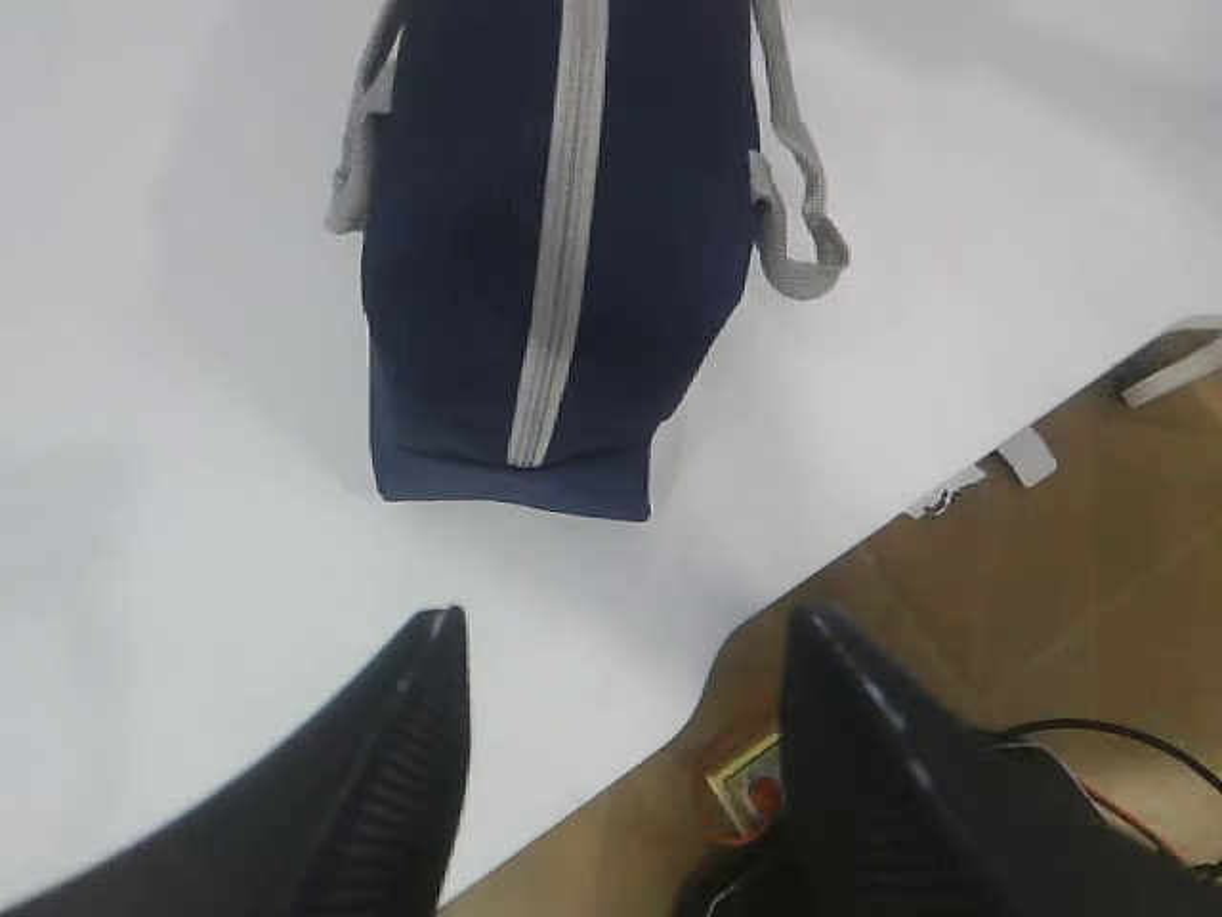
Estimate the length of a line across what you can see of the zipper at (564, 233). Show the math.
True size ~ 1.4 cm
Opposite edges: (541, 231), (589, 237)
Apparent size = sqrt((589 - 541)**2 + (237 - 231)**2) = 48 px
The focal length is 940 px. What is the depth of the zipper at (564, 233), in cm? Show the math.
Distance from the camera = focal length * true size / apparent size = 940 * 1.4 / 48 = 27.4 cm
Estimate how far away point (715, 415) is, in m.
0.515
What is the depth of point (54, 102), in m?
0.579
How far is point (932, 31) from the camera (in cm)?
61.9
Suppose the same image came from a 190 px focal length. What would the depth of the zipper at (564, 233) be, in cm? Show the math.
Distance from the camera = focal length * true size / apparent size = 190 * 1.4 / 48 = 5.5 cm
